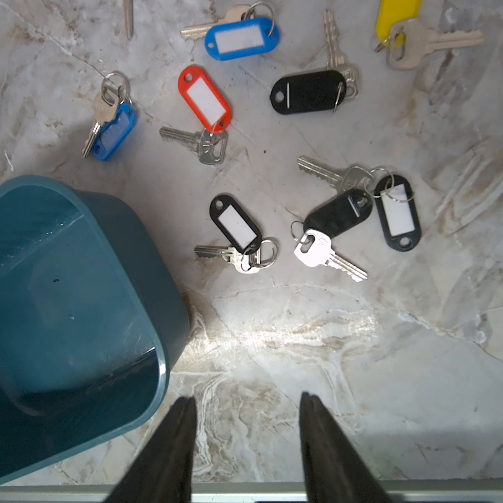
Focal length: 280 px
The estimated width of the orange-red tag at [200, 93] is 22 millimetres.
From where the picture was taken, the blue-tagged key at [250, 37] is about 180 millimetres away.
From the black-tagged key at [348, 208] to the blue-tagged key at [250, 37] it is 121 millimetres.
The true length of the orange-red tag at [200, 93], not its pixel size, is 49 millimetres.
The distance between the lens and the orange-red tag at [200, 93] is 198 millimetres.
